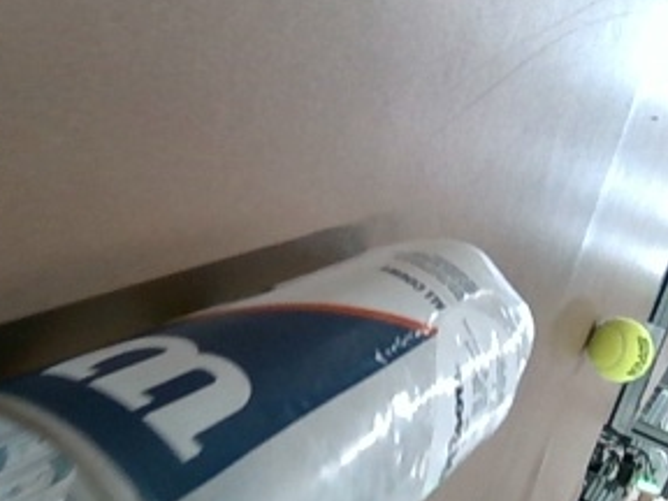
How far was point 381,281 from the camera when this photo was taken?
25.7 cm

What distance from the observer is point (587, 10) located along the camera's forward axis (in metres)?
0.507

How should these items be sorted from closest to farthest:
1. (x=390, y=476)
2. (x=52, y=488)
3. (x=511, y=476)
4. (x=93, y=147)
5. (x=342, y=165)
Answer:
(x=52, y=488) → (x=93, y=147) → (x=390, y=476) → (x=342, y=165) → (x=511, y=476)

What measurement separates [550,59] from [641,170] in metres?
0.460

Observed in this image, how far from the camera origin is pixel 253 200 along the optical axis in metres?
0.264

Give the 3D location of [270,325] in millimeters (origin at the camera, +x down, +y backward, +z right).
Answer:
(18, -215, -15)

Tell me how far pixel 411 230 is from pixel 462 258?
93 millimetres

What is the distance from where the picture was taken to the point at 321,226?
30.9 centimetres

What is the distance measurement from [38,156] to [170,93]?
4.0 cm

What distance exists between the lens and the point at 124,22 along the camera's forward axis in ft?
0.625

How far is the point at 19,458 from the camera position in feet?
0.584

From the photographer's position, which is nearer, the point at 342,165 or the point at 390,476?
the point at 390,476

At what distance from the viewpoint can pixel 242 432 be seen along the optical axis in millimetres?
181

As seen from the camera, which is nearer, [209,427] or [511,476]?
[209,427]

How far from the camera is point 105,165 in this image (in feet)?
0.664

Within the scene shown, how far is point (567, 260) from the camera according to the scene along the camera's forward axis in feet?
2.385

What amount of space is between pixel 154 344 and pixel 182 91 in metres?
0.062

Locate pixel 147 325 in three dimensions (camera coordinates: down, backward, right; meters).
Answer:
(0.020, -0.239, -0.049)

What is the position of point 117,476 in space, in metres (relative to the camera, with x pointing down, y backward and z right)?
(0.039, -0.155, -0.037)

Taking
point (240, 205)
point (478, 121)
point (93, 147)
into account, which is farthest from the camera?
point (478, 121)

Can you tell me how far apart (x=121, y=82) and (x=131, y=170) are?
0.91 inches

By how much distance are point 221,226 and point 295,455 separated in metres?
0.085
